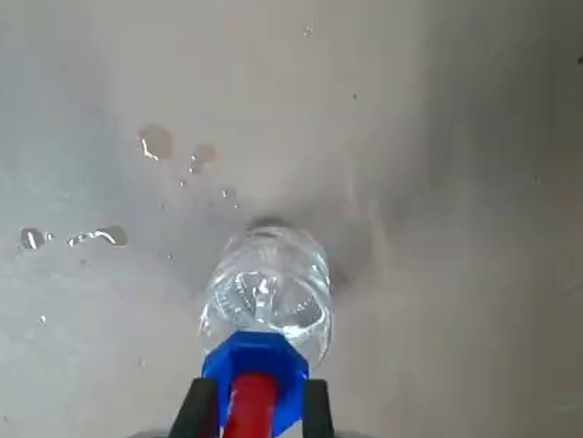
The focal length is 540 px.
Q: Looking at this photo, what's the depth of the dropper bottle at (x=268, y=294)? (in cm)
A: 20.6 cm
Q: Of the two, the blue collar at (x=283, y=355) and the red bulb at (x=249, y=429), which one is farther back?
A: The blue collar
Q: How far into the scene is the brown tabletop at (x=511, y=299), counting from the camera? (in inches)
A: 10.7 in
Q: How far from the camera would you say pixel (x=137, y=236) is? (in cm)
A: 27.4 cm
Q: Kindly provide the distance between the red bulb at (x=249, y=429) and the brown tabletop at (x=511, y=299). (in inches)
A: 6.9 in
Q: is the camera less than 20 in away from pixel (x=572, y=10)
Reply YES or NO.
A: YES
